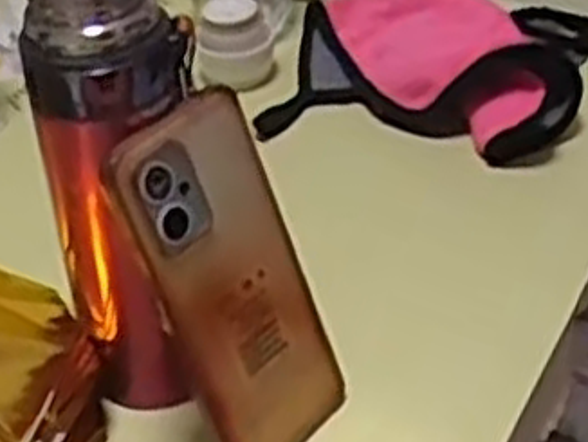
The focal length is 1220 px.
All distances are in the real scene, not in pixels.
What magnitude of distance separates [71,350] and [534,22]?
0.428 m

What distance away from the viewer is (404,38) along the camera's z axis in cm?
79.3

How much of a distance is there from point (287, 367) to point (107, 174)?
12.8 centimetres

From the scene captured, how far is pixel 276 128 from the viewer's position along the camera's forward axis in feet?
2.492

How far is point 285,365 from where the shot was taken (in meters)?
0.540

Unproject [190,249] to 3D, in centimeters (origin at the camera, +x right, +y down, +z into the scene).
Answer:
(-4.2, 1.2, 49.5)

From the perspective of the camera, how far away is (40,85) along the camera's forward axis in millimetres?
482

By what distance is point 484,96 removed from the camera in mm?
719

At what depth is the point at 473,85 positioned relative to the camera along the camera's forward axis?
0.722 m

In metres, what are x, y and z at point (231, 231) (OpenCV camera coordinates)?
(-0.026, 0.005, 0.509)

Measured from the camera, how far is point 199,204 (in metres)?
0.494

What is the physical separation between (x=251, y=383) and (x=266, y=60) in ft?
1.069

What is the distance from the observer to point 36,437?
471 mm

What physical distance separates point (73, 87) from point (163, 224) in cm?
6.5

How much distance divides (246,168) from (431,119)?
246 millimetres

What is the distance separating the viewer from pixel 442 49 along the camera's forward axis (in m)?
0.776

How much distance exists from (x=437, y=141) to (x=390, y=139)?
0.033 m

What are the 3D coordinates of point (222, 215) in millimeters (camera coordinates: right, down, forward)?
(-30, -2, 504)
